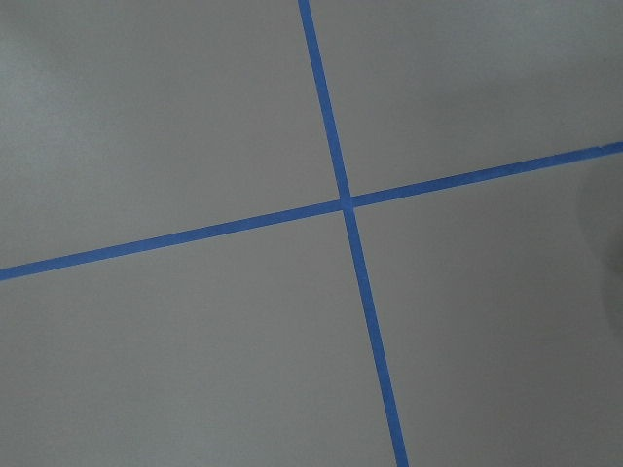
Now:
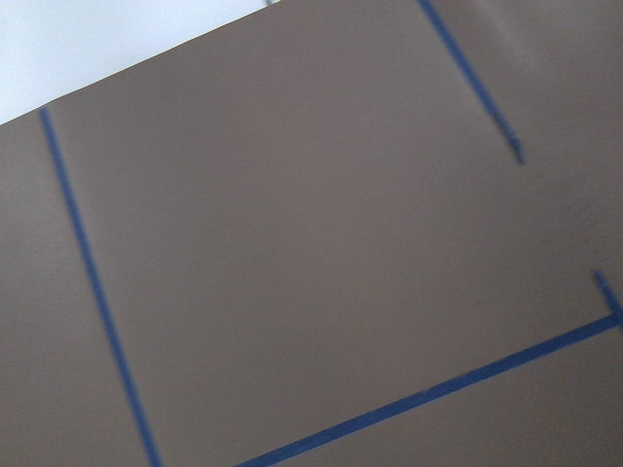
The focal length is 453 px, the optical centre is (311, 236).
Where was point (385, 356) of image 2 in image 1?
[602, 106]
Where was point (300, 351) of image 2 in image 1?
[525, 90]
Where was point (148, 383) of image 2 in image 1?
[376, 96]
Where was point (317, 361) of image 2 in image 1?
[540, 101]
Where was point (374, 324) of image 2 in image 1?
[596, 77]
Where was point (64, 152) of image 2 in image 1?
out of view
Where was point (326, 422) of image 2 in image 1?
[541, 153]
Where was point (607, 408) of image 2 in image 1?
out of view
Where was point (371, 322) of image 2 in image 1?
[593, 75]
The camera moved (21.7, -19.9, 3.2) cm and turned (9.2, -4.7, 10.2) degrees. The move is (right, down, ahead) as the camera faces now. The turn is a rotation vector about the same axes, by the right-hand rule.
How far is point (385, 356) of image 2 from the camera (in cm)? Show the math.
In image 1: (602, 106)
Lens distortion: small
Without the rotation = (602, 106) rotated by (-9.2, 4.7, -10.2) degrees = (621, 124)
Shift in x = 621 - 385 = 236 px
Pixels from centre = 621 - 311 = 310 px
Depth = (focal length · move right - pixels from centre · move ahead) / shift = (453 · 21.7 - 310 · 3.2) / 236 = (9830.1 - 992) / 236 = 8838.1 / 236 = 37.4 cm
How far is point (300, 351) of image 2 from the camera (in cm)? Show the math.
In image 1: (525, 90)
Lens distortion: small
Without the rotation = (525, 90) rotated by (-9.2, 4.7, -10.2) degrees = (538, 124)
Shift in x = 538 - 300 = 238 px
Pixels from centre = 538 - 311 = 227 px
Depth = (focal length · move right - pixels from centre · move ahead) / shift = (453 · 21.7 - 227 · 3.2) / 238 = (9830.1 - 726.4) / 238 = 9103.7 / 238 = 38.3 cm
